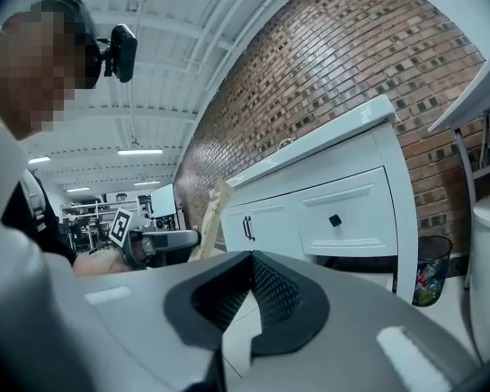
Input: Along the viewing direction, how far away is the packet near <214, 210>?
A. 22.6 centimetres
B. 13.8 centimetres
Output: A
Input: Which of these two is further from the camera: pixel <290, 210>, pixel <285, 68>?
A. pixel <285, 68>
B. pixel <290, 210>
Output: A
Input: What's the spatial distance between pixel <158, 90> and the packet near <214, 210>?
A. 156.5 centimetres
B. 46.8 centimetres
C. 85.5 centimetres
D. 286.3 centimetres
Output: D
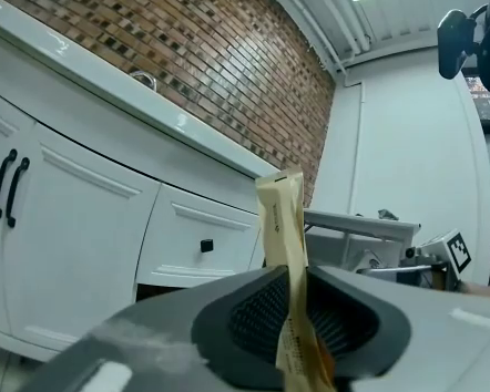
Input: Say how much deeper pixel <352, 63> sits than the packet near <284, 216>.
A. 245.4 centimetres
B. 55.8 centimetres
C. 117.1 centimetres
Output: C
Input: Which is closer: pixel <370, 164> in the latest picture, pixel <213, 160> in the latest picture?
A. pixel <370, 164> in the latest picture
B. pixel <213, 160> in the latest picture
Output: B
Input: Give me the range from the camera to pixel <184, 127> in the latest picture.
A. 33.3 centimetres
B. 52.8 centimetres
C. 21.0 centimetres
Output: A
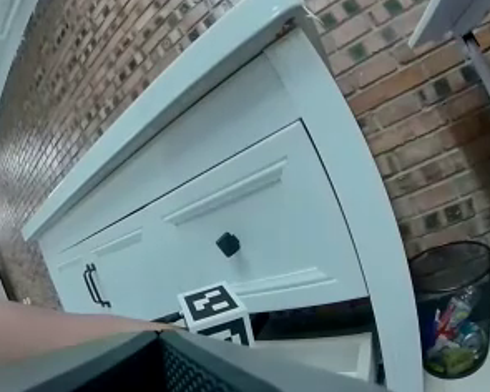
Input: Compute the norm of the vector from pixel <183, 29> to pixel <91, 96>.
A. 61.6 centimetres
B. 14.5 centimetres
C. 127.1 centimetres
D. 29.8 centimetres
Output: A
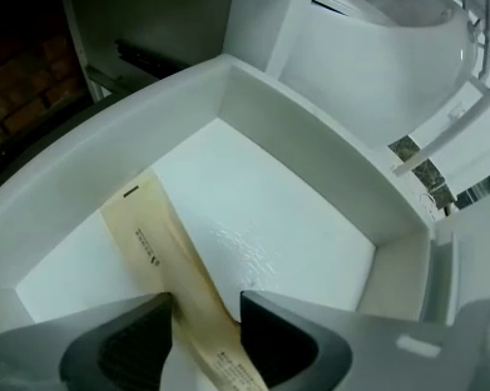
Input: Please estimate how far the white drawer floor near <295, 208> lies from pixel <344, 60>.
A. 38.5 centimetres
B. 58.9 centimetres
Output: A
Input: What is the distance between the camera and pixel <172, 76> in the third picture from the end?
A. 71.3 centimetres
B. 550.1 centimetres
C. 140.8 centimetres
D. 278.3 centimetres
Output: A
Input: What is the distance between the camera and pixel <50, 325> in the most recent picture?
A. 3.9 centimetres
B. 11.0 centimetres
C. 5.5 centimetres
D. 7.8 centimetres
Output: A
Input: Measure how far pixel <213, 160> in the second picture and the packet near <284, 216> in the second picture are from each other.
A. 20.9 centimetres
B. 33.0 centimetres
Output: B
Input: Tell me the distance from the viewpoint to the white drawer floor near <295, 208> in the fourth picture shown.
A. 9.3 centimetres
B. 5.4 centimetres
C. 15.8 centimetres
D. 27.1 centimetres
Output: C
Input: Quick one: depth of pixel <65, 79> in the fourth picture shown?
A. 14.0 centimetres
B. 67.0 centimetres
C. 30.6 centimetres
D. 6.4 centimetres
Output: C
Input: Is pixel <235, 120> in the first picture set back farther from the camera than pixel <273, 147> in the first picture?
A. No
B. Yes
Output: B
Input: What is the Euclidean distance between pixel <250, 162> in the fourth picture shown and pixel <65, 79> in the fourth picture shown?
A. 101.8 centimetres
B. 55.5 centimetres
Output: B
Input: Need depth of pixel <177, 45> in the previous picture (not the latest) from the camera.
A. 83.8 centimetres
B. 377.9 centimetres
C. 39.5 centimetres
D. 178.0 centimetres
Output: A
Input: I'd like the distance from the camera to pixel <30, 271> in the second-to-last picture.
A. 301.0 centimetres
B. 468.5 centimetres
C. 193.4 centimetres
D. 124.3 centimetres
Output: C
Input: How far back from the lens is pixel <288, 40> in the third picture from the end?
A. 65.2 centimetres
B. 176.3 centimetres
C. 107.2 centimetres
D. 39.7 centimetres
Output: C
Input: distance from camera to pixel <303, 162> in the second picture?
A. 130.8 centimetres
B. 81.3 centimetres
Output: A
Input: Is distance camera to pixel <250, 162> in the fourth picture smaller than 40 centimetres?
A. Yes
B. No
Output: A
